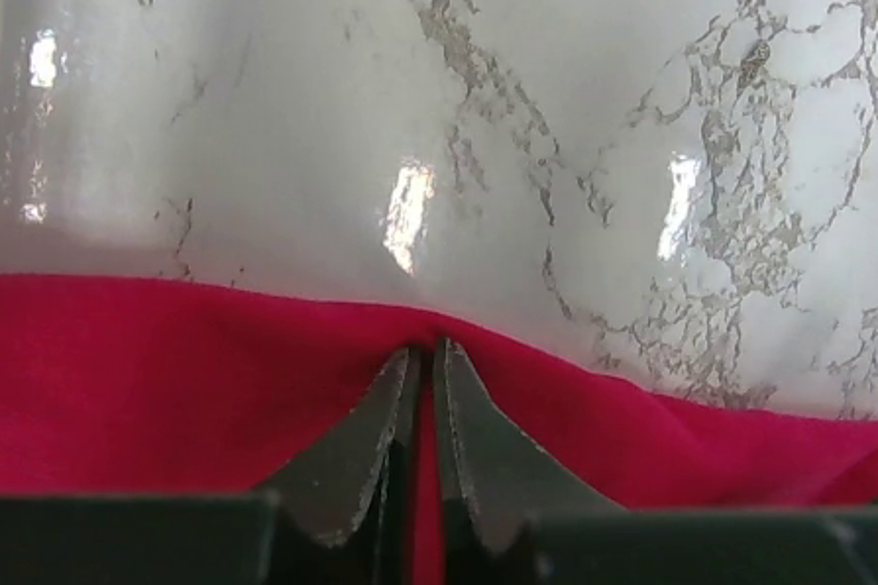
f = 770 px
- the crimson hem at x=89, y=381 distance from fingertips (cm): 6.0
